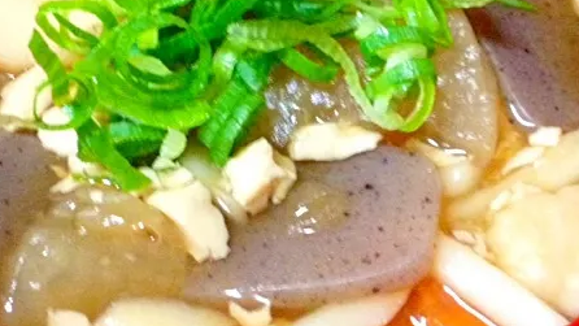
**Question:** Tell me the distance from the viewpoint to the gray konjac piece @ (x=332, y=235). (Unit: inches)
**Answer:** Roughly 8.4 inches from the viewpoint.

**Question:** What's the camera's distance to the chopped scallion garnish @ (x=240, y=14), in inches?
**Answer:** Around 8.7 inches.

**Question:** Depth to point (x=51, y=82), please. (Unit: inches)
**Answer:** 8.6 inches from the camera.

**Question:** What's the depth of point (x=344, y=264) in this frame, in inches?
**Answer:** It's roughly 8.3 inches from the lens.

**Question:** How far are the gray konjac piece @ (x=332, y=235) and the chopped scallion garnish @ (x=240, y=14) from each other, in inches?
**Answer:** Best guess: 1.2 inches.

**Question:** Checking: how far is point (x=12, y=37) from my camera right now, in inches?
**Answer:** About 9.3 inches.

